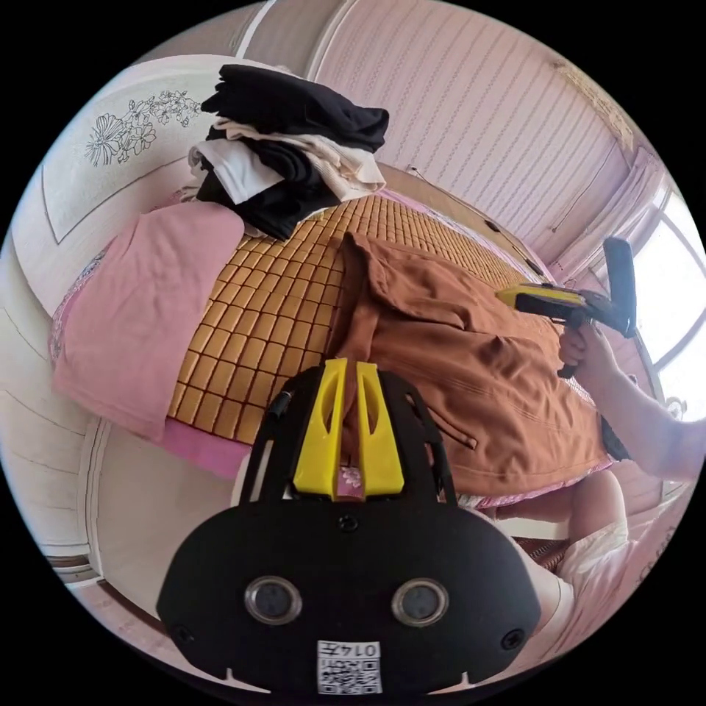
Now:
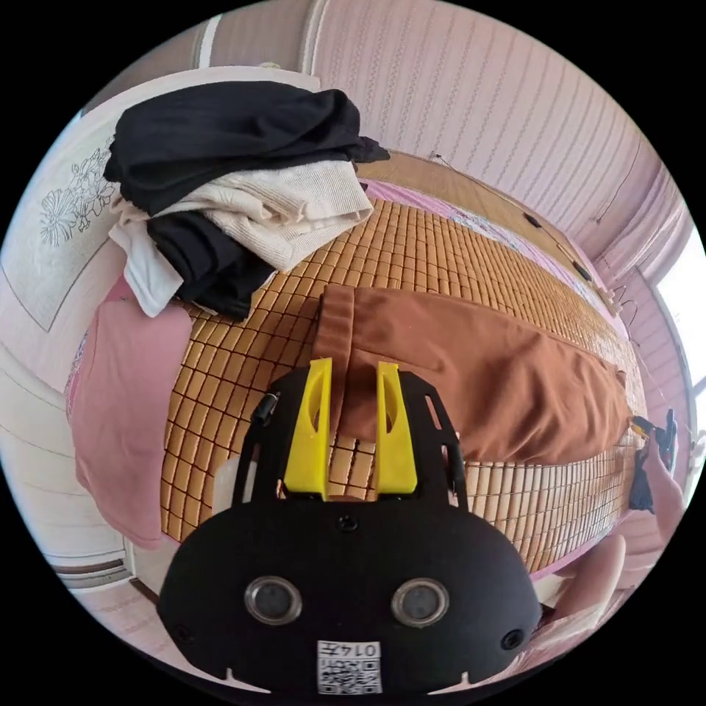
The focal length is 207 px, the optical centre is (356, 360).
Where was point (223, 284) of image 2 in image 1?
[289, 204]
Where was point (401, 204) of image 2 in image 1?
[387, 198]
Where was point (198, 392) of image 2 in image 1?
[245, 280]
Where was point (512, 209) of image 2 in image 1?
[475, 216]
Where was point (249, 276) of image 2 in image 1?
[314, 201]
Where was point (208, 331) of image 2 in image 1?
[253, 244]
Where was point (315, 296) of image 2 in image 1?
[337, 237]
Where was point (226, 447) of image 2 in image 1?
[274, 314]
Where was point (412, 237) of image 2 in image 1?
[398, 219]
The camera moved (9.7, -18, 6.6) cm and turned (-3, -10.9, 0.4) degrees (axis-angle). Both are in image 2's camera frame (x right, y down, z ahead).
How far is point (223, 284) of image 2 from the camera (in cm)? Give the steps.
Match in image 1: (289, 204)
Lens distortion: too large to triangulate
Estimated depth ≈ 21.3 cm
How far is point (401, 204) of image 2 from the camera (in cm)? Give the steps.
Match in image 1: (387, 198)
Lens distortion: too large to triangulate
Estimated depth ≈ 52.0 cm
